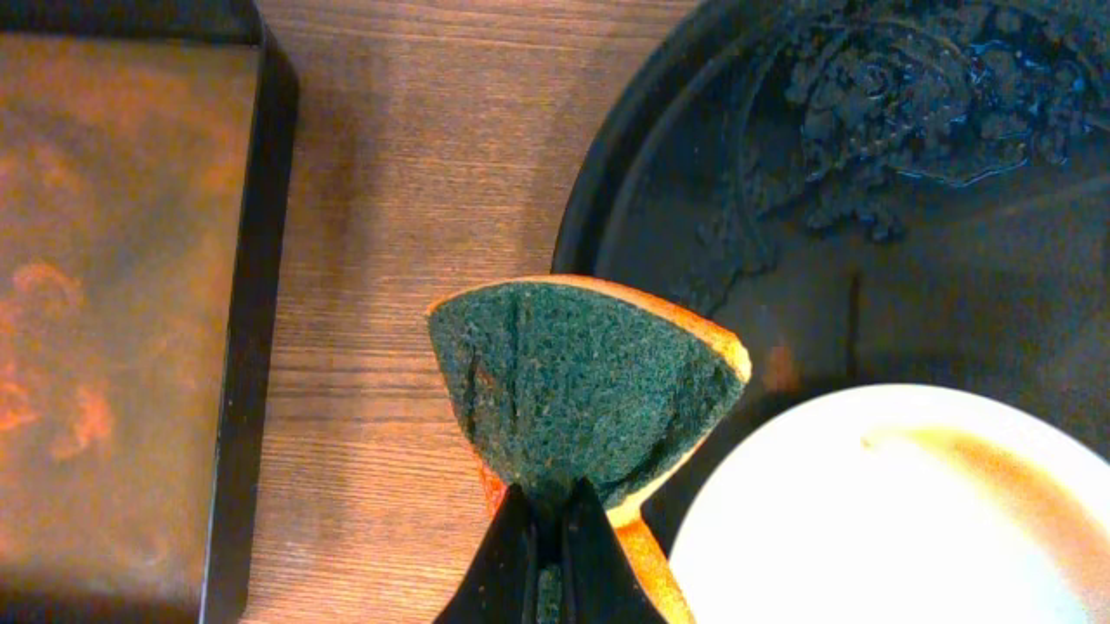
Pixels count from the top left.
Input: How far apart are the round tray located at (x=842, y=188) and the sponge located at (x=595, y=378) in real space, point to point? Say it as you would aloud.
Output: nineteen centimetres
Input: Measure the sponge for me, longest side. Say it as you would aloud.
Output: five centimetres
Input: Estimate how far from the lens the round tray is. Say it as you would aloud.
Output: twenty-three centimetres
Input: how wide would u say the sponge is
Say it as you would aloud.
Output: four centimetres
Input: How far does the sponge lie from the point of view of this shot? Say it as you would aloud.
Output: nine centimetres
